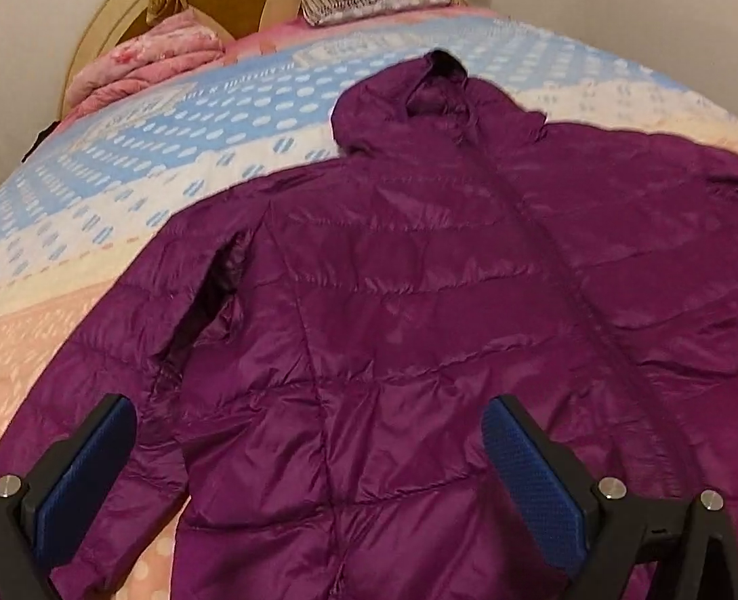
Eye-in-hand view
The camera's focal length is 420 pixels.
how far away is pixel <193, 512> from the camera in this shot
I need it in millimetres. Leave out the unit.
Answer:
157
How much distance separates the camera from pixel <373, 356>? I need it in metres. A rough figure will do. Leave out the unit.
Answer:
0.20
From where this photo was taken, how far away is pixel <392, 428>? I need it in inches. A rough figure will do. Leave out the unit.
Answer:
7
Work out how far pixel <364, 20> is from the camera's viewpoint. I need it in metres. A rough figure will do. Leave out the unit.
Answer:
1.19
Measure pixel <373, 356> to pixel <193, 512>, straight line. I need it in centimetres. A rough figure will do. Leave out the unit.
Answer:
11
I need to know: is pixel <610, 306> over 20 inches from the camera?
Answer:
No.
